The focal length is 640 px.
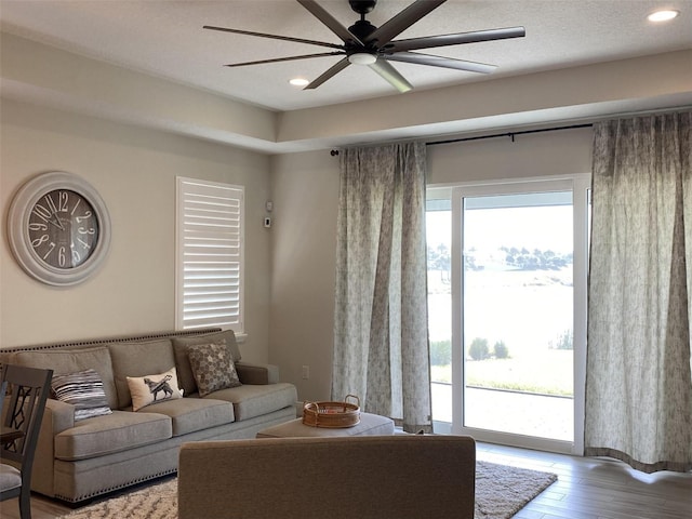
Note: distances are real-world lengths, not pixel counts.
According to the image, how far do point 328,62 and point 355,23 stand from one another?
919mm

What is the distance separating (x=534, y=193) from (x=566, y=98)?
91 cm

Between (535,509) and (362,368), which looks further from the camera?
(362,368)

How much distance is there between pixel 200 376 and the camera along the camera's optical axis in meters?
5.18

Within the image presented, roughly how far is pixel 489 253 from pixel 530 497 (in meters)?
2.10

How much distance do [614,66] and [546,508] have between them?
2977 millimetres

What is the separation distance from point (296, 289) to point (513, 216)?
2.31 meters

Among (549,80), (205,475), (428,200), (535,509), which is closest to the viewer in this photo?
(205,475)

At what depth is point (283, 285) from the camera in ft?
21.8

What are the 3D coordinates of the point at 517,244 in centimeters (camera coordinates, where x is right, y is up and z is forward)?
(143, 12, 539)

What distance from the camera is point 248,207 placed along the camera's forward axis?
649 centimetres

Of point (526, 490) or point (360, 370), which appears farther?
point (360, 370)

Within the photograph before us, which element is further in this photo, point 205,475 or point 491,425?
point 491,425

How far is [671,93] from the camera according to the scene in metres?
4.27

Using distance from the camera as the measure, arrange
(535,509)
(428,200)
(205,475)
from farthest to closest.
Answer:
(428,200) → (535,509) → (205,475)

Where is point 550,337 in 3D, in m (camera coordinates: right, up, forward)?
(1.66, -0.64, 5.23)

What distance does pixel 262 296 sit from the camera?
21.9 ft

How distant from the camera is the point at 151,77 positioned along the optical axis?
489cm

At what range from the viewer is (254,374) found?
5.59 m

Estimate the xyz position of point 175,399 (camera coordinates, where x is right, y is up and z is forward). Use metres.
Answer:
(-1.30, -1.07, 4.91)

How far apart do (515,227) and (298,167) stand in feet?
7.59

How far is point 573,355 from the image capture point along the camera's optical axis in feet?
16.7

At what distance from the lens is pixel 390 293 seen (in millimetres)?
5789
